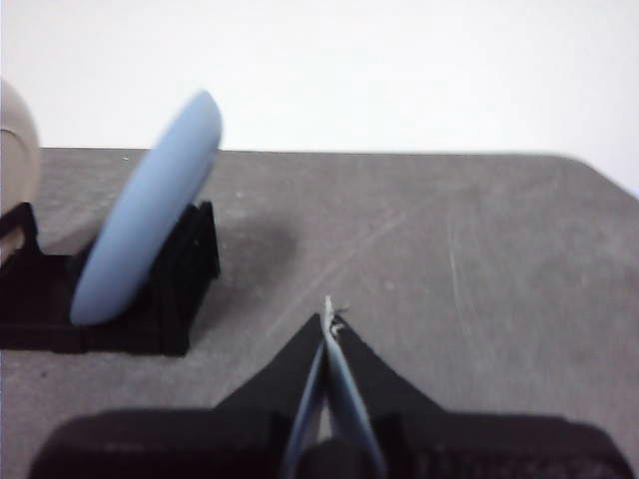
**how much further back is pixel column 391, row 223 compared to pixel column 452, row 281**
107 millimetres

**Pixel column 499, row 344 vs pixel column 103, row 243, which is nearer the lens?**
Pixel column 103, row 243

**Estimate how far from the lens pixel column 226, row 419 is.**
56 millimetres

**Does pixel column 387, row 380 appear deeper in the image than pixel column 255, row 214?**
Nope

